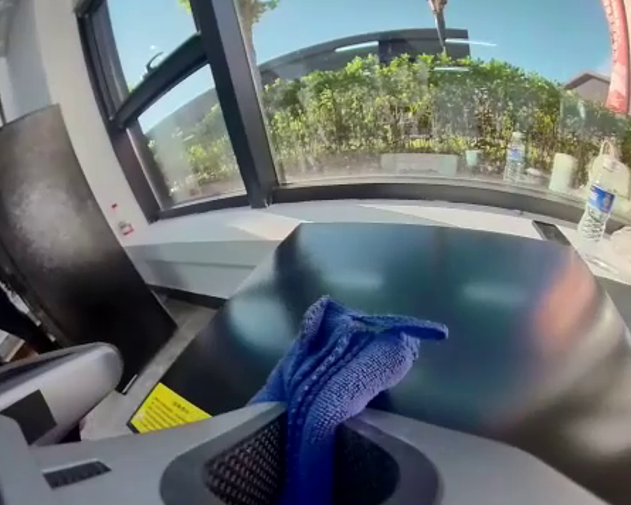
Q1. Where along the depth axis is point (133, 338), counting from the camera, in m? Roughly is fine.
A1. approximately 0.70 metres

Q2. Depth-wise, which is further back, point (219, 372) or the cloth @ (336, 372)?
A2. point (219, 372)

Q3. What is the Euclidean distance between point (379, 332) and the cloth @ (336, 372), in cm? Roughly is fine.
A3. approximately 3 centimetres

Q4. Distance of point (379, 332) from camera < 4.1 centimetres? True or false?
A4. false

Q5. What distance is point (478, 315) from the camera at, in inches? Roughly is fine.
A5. approximately 6 inches

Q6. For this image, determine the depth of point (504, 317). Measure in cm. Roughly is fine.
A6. approximately 15 centimetres

